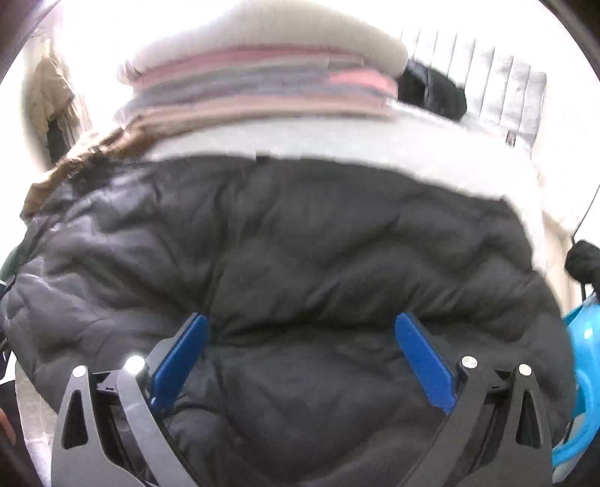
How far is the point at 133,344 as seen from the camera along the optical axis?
5.56 inches

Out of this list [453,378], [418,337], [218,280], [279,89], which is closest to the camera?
[453,378]

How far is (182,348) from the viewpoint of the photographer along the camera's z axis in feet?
0.259

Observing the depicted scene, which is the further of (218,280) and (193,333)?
(218,280)

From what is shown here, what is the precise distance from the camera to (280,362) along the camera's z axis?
0.439 ft

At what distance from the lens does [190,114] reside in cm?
53.2

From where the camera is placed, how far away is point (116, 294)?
0.160 m

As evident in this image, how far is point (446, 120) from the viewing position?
869 mm

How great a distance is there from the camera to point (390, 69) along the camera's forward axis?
0.560 m

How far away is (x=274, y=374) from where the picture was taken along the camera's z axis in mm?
126

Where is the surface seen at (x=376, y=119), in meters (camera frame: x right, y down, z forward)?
(0.262, -0.441, 0.658)

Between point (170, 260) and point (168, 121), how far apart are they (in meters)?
0.546

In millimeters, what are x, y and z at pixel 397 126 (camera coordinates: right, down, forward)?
(329, -413, 639)

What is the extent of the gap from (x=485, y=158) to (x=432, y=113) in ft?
1.713

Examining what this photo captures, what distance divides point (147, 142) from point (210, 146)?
0.251 metres

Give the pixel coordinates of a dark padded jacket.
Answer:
(300, 255)

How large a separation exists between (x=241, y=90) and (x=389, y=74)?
19.74 inches

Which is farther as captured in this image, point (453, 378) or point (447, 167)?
point (447, 167)
